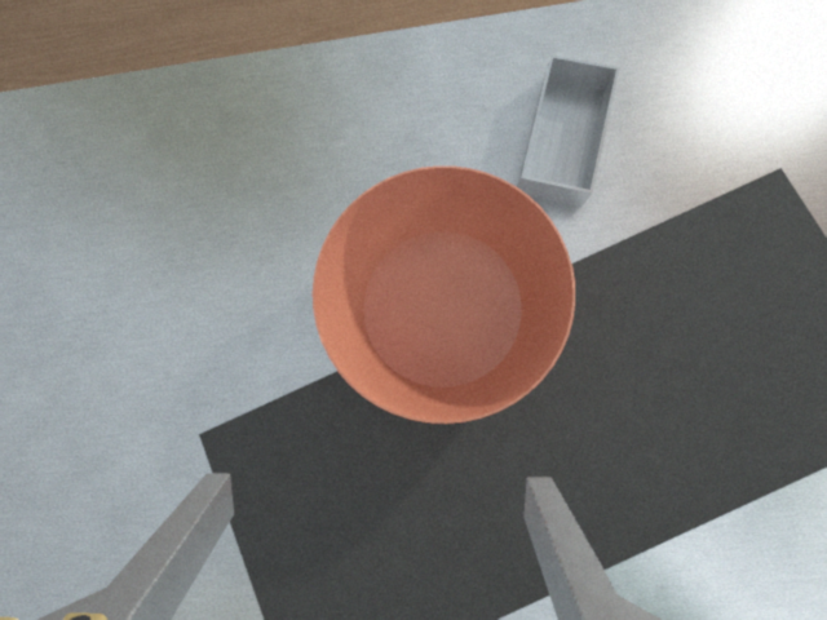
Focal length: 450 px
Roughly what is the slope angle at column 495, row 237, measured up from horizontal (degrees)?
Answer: 62
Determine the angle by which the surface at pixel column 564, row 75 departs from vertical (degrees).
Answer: 1
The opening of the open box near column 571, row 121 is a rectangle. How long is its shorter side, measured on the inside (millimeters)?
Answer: 54
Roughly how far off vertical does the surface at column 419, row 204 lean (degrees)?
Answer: 17
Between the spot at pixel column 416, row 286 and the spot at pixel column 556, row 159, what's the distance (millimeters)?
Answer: 171
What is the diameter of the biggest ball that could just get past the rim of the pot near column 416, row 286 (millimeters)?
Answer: 179
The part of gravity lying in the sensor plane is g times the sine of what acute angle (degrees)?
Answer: 10
